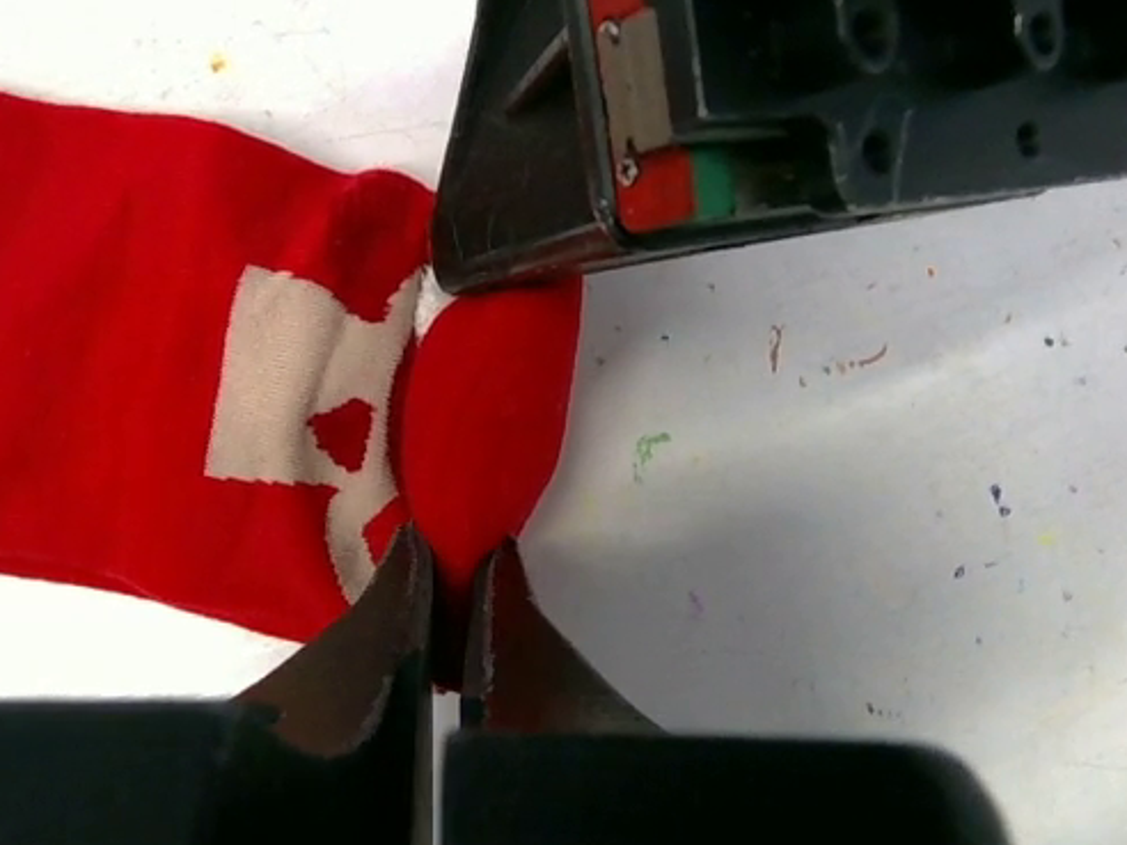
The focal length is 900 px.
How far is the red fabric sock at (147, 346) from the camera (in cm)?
16.2
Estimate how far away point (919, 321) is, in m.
0.173
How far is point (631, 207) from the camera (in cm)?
7.1
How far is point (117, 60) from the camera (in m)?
0.167
